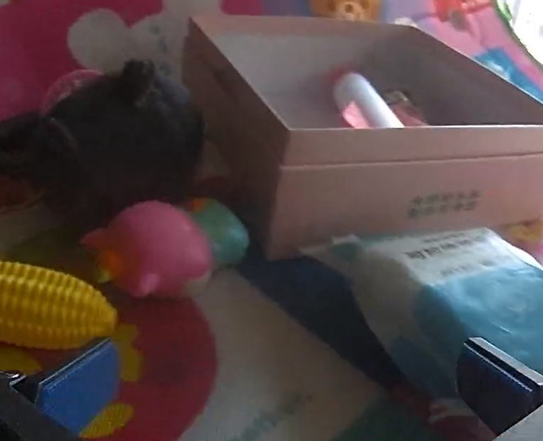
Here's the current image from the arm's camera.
Point (115, 23) and point (526, 78): which one is nearer to the camera?
A: point (526, 78)
B: point (115, 23)
Answer: B
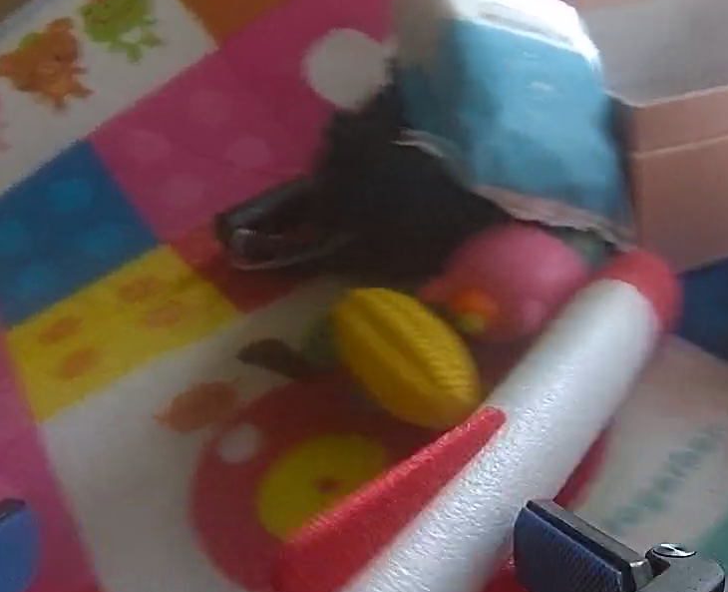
Point (31, 23) and point (396, 201): which one is nearer to the camera?
A: point (31, 23)
B: point (396, 201)
Answer: B
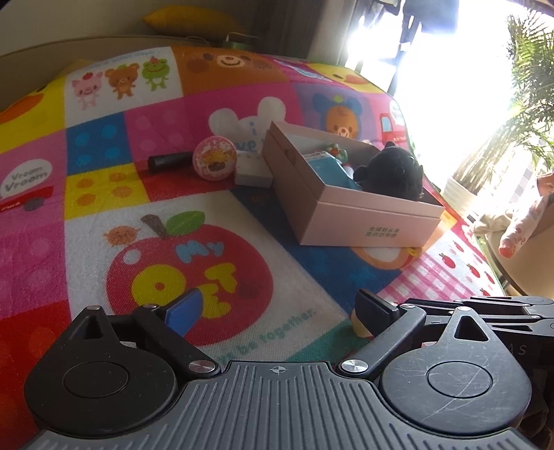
Point (473, 153) and point (270, 428): which one is nearer to the camera?
A: point (473, 153)
B: point (270, 428)
Answer: B
